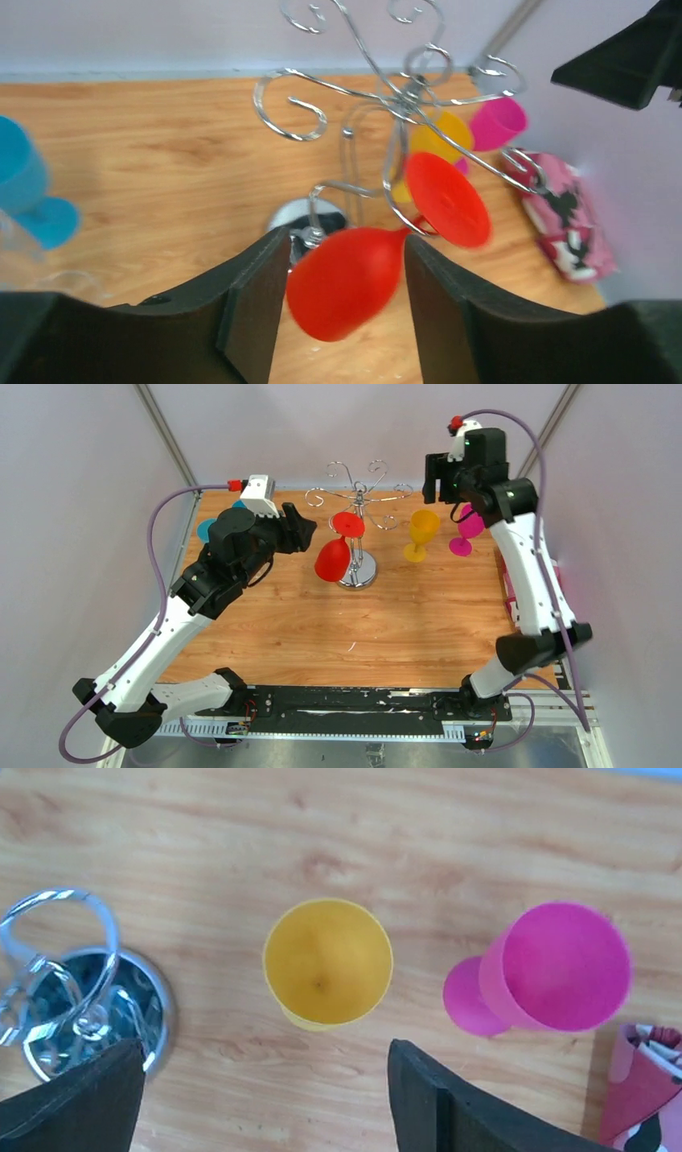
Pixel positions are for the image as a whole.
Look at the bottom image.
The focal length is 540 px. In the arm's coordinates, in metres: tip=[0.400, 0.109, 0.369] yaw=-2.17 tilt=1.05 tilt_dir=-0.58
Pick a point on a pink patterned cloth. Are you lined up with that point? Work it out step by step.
Pink patterned cloth: at (680, 1115)
Going straight down, the gripper lands at: (290, 1074)
Gap right in the image ≈ 0.294 m
Gap up in the image ≈ -0.031 m
Image right, in the arm's axes = (cos(yaw), sin(yaw)) = (cos(-2.17), sin(-2.17)) = (-0.564, -0.826)
Image up, in the arm's axes = (-sin(yaw), cos(yaw)) = (0.826, -0.564)
Move = gap right × image right + gap up × image up = 0.294 × (-0.564, -0.826) + (-0.031) × (0.826, -0.564) = (-0.191, -0.225) m
Target = tip + move = (0.400, 0.109) + (-0.191, -0.225) = (0.209, -0.116) m
Length of the move = √((-0.191)² + (-0.225)²) = 0.295 m
Lined up (within 0.02 m)? 0.295 ≥ 0.02, so no
